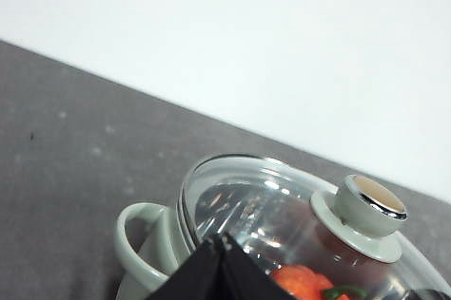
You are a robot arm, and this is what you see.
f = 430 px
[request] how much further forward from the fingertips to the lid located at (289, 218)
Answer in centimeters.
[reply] The lid located at (289, 218): 24.7 cm.
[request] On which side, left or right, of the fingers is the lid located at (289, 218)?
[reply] Right!
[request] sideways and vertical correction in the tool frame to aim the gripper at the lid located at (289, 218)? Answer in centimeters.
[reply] It's 6.6 cm right and 12.3 cm down in the gripper's frame.
